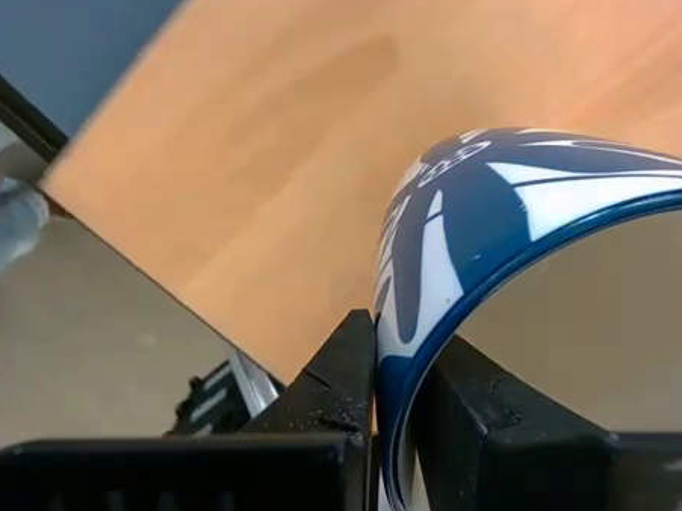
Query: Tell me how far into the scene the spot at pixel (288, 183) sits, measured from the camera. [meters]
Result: Approximately 0.210 m.
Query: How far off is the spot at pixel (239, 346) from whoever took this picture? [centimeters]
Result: Approximately 25.0 cm.
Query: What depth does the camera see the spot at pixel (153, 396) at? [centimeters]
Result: Approximately 144.4 cm.
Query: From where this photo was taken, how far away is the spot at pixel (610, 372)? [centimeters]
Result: Approximately 13.1 cm.
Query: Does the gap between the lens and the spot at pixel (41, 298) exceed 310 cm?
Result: No.
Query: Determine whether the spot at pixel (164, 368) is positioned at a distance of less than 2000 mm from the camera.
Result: Yes.
